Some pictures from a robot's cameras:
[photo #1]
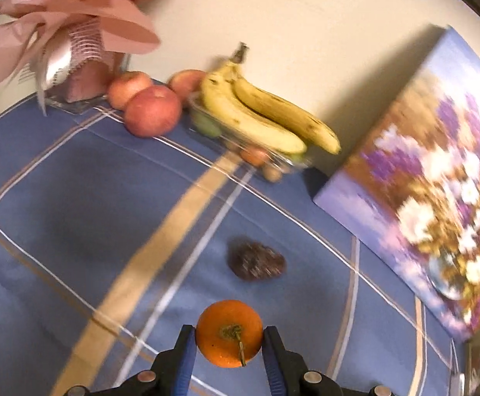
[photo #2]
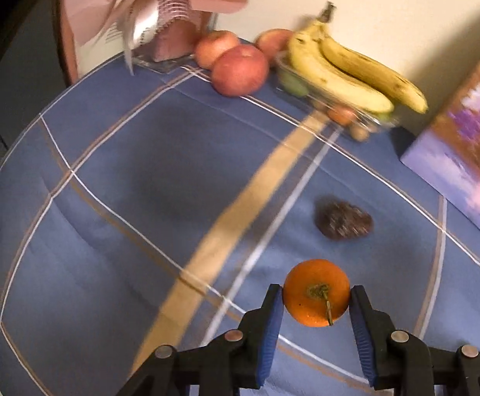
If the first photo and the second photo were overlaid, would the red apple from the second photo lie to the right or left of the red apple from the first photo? right
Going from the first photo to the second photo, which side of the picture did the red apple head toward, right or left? right
